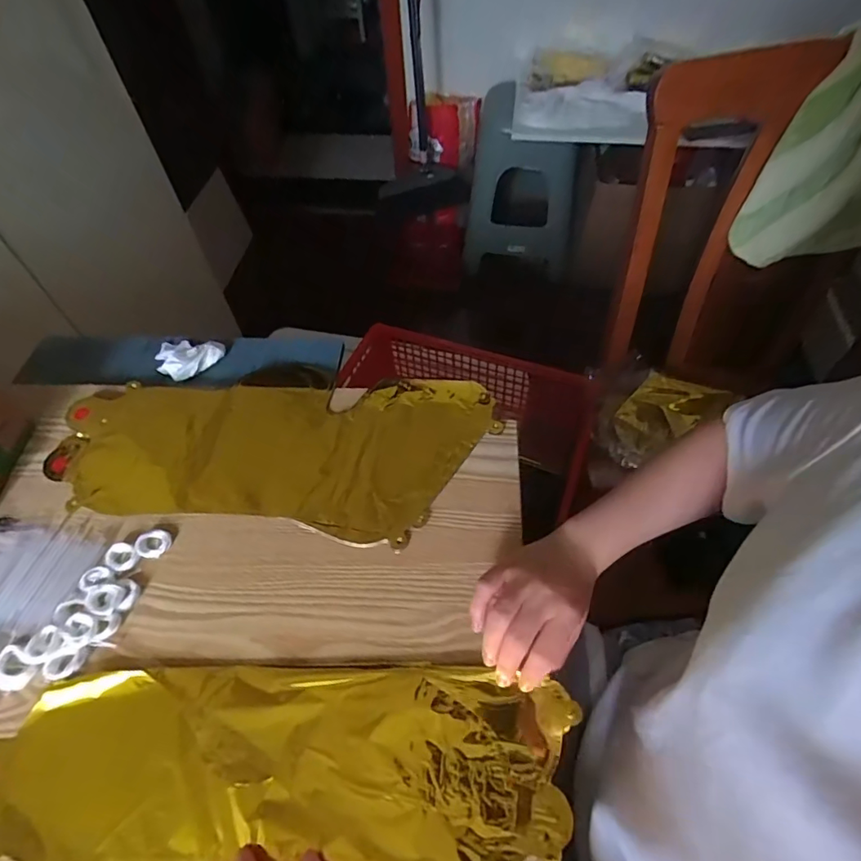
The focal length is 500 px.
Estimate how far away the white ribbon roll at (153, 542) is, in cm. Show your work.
Edge pixels: (134, 542), (172, 542)
Actual size ≈ 3.5 cm
Size in pixels = 172 - 134 = 38 px
Depth = focal length * actual size / size in pixels = 500 * 3.5 / 38 = 46.1 cm
